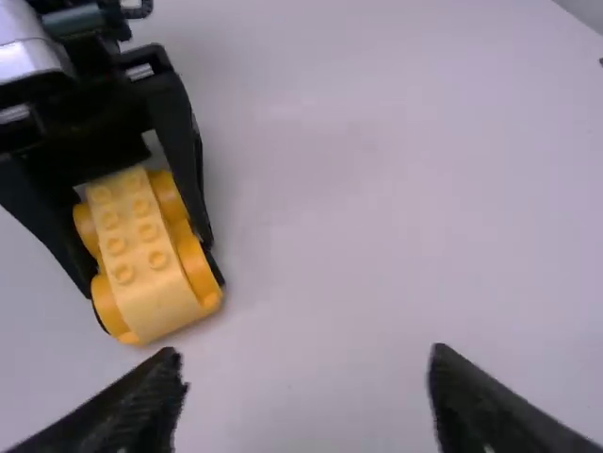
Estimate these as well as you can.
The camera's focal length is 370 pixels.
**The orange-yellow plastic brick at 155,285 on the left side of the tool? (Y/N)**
Y

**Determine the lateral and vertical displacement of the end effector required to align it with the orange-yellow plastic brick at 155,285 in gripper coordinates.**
71 mm to the left, then 27 mm down

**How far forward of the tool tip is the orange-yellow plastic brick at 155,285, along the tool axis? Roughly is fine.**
76 mm

